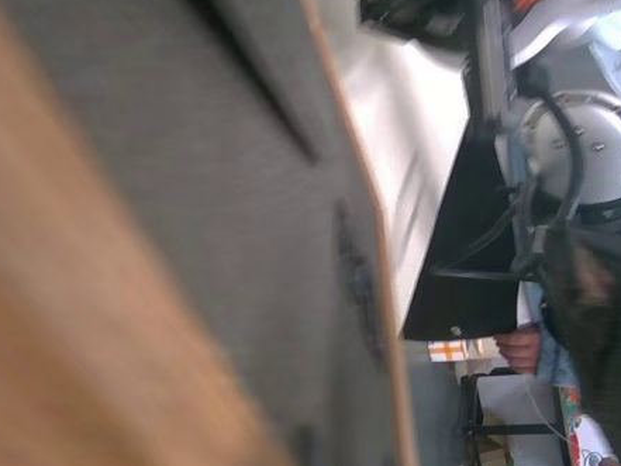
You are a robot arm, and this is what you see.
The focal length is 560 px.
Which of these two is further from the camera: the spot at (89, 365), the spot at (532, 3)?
The spot at (532, 3)
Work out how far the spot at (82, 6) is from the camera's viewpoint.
7 cm
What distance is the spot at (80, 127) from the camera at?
6 cm
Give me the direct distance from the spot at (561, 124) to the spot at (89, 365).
23 cm
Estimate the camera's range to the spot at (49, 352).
7 cm
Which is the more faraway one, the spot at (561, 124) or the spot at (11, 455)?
The spot at (561, 124)
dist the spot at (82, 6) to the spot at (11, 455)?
5 cm
